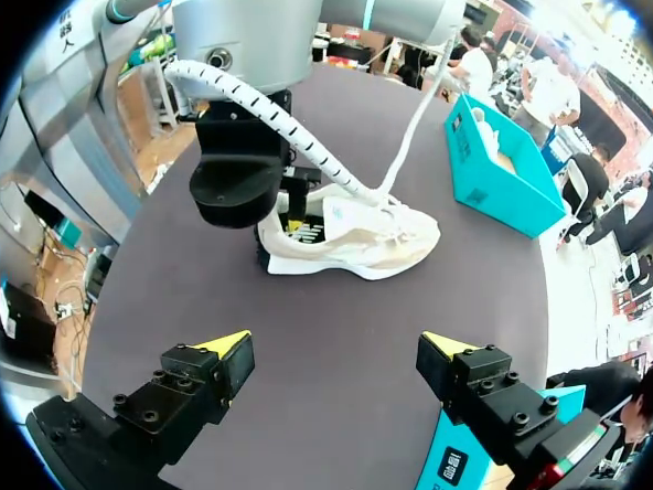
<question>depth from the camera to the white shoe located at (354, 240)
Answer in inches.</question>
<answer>11</answer>
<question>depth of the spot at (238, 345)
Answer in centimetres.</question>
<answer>9</answer>
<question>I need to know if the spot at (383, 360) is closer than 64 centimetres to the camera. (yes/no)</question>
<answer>yes</answer>
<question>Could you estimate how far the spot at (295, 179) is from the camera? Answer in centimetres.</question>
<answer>22</answer>
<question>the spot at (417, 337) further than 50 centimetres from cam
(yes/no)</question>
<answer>no</answer>
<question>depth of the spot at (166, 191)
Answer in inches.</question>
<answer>16</answer>
